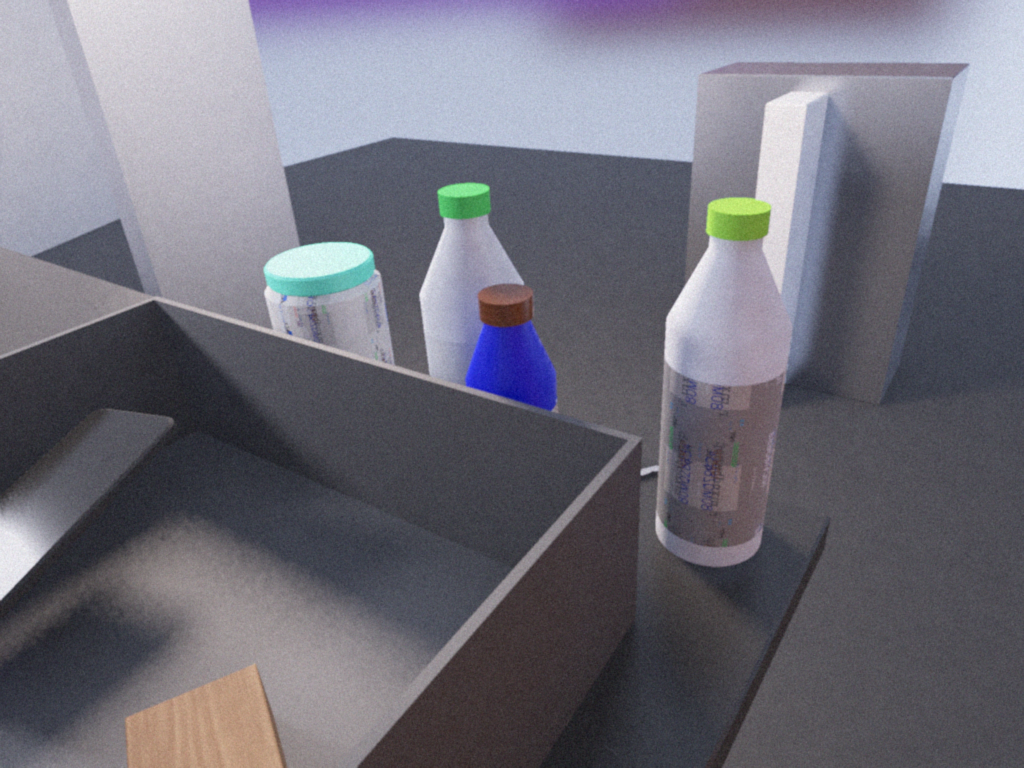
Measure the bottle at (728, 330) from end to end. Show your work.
Actual size: about 21.2 cm
Edges: (715, 565), (736, 198)
Apparent size = sqrt((736 - 715)^2 + (565 - 198)^2) = 368 px
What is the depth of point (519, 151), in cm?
549.3
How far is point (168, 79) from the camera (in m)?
1.870
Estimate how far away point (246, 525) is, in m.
0.480
